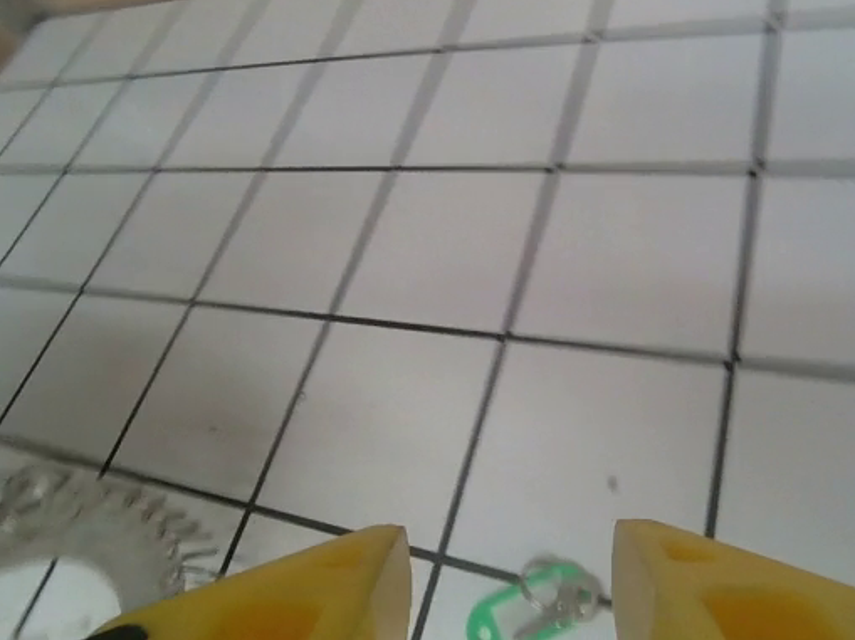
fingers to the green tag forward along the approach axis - 10.2 centimeters.
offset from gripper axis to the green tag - Left: 0.0 centimeters, down: 13.8 centimeters.
